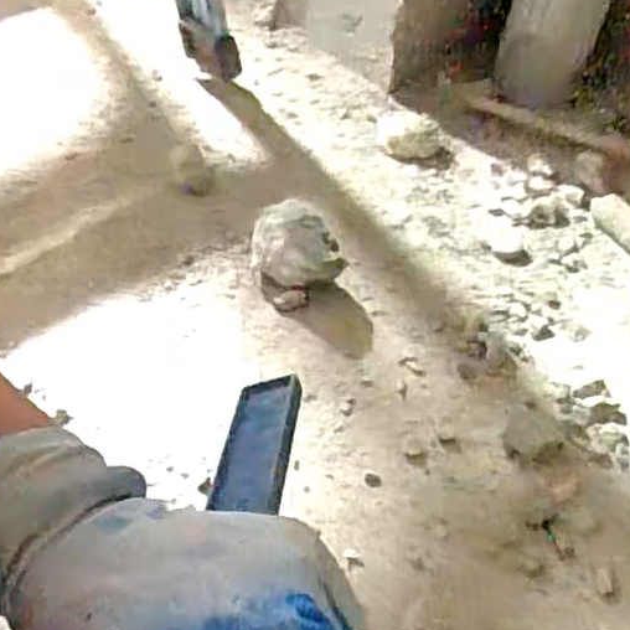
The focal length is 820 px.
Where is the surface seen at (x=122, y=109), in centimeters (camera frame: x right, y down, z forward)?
(-24.5, -26.0, 102.7)

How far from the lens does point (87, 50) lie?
1.06 metres

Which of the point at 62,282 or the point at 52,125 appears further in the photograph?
the point at 52,125

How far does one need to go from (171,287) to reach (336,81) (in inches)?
15.73

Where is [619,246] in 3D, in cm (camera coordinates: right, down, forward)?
(33.8, -7.6, 93.5)

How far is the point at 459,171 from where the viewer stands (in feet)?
3.25

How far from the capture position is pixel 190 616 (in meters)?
0.20

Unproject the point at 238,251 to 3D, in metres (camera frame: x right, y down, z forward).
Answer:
(-0.081, -0.067, 0.860)

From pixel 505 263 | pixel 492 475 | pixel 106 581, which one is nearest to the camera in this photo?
pixel 106 581

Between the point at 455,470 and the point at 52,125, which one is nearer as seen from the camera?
the point at 455,470

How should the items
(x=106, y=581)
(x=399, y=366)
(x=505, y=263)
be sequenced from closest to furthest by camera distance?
(x=106, y=581), (x=399, y=366), (x=505, y=263)

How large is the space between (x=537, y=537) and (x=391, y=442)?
0.481 feet

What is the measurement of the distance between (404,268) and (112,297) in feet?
1.01

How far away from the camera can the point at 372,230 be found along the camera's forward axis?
36.01 inches

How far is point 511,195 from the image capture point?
972 millimetres

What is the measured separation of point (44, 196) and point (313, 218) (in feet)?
1.08

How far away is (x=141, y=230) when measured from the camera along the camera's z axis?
89.1 centimetres

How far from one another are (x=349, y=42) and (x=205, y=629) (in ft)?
3.26

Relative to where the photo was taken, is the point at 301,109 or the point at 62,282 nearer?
the point at 62,282

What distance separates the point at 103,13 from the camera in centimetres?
113.3

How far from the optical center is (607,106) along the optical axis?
993 mm

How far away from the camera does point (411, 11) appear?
1.03 meters

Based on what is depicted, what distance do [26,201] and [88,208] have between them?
0.07 m
